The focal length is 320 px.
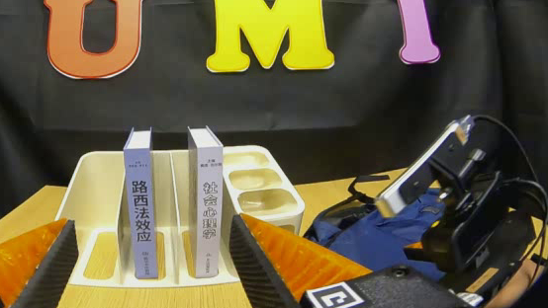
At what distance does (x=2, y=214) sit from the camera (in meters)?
0.649

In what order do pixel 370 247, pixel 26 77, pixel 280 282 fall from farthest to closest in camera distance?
1. pixel 26 77
2. pixel 370 247
3. pixel 280 282

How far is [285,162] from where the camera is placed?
0.818 metres

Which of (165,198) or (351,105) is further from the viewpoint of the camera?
(351,105)

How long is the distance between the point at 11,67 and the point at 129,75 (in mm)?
332

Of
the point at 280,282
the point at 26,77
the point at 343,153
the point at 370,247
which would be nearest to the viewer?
the point at 280,282

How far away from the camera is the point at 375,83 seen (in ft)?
2.655

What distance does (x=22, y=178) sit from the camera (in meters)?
0.652

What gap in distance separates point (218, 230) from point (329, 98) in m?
0.531

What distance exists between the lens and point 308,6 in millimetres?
737

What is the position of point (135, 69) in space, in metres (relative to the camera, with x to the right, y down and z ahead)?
(-0.332, -0.231, 0.675)

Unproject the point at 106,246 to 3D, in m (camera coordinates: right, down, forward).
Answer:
(-0.256, 0.188, 0.448)

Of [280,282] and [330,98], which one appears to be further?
[330,98]

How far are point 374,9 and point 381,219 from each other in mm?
609

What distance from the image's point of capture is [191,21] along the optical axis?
688mm

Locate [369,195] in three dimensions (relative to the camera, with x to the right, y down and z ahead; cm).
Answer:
(24.8, 12.6, 76.7)

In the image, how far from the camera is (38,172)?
668 mm

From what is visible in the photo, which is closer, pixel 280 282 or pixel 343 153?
pixel 280 282

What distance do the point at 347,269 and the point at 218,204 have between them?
0.981 feet

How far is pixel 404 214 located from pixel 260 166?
301 millimetres

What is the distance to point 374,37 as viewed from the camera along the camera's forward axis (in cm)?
78.1

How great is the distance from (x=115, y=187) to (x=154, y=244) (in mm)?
185

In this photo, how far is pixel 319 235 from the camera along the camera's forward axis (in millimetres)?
516
